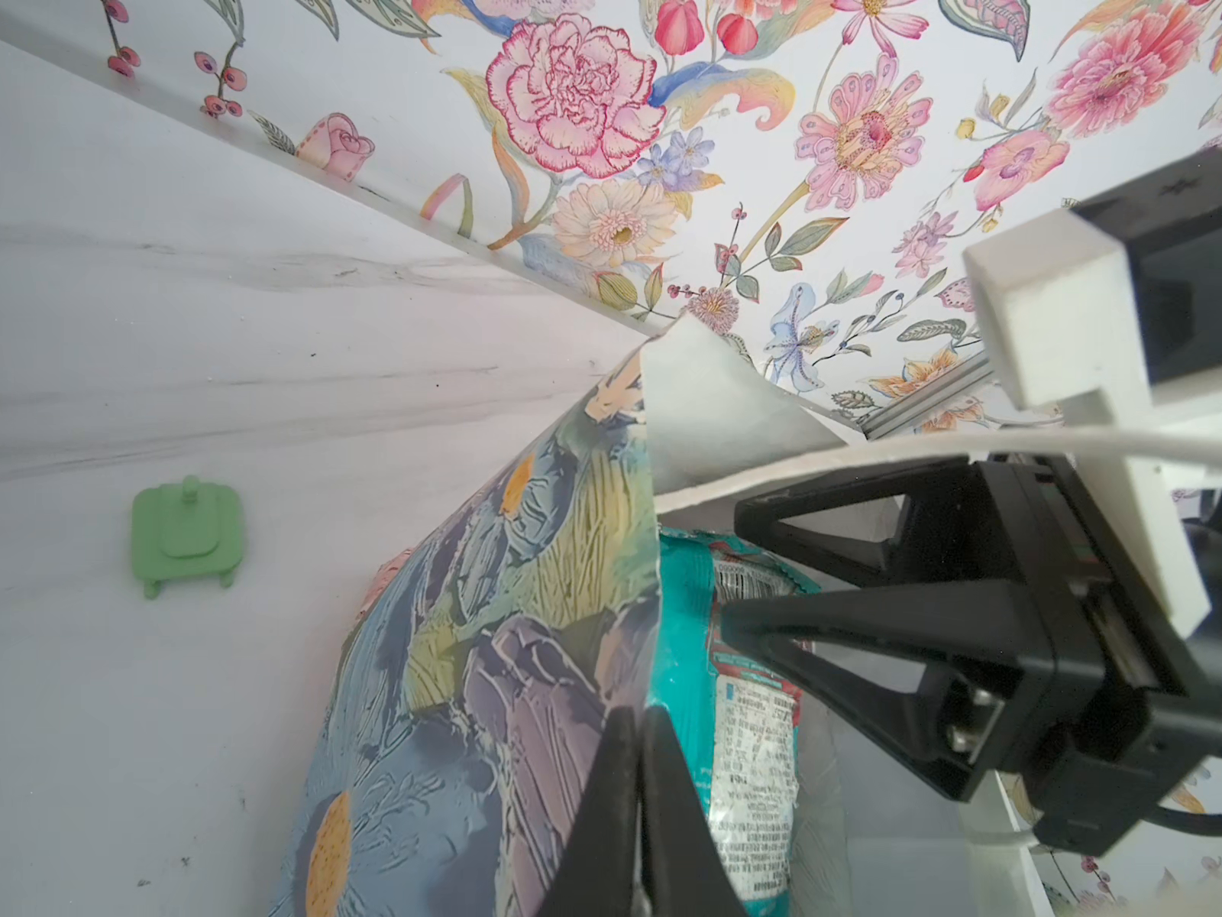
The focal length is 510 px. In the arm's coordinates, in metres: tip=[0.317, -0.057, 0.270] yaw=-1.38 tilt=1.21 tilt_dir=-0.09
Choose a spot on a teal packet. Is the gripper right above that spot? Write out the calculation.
Teal packet: at (731, 704)
Spot straight below the gripper: (330, 828)
Error right in the picture ≈ 0.076 m
Error up in the picture ≈ 0.025 m
Picture right, in the arm's axes = (cos(yaw), sin(yaw)) = (cos(-1.38), sin(-1.38)) = (0.190, -0.982)
Picture up, in the arm's axes = (-sin(yaw), cos(yaw)) = (0.982, 0.190)
Move = error right * picture right + error up * picture up = 0.076 * (0.190, -0.982) + 0.025 * (0.982, 0.190) = (0.039, -0.070) m
Goal = tip + move = (0.317, -0.057) + (0.039, -0.070) = (0.356, -0.127) m
Distance to move = sqrt(0.039^2 + (-0.070)^2) = 0.080 m
Lined up (within 0.02 m)? 0.080 >= 0.02, so no
